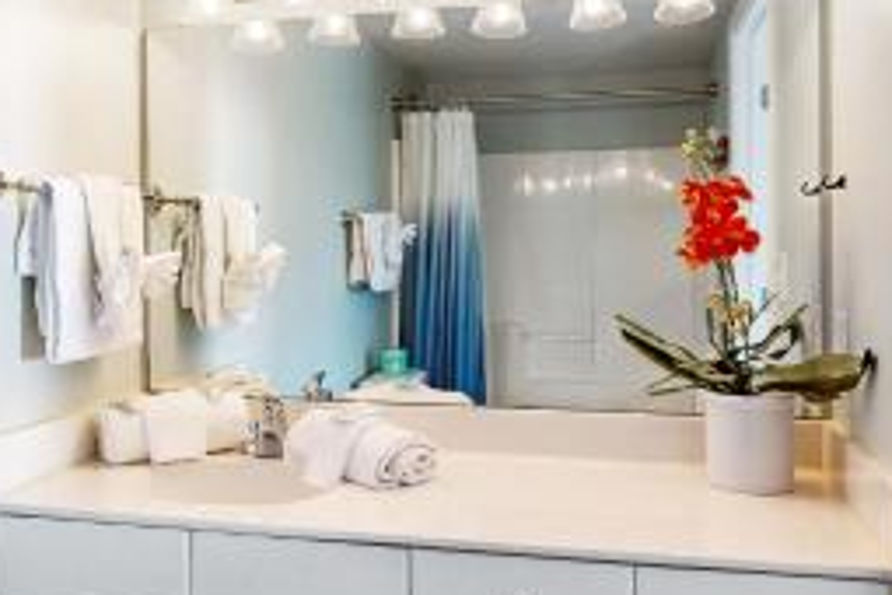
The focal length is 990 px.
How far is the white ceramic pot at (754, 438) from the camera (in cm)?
177.9
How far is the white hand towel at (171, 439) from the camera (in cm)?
211.9
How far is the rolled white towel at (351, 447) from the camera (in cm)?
192.4
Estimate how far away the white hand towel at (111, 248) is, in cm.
199.9
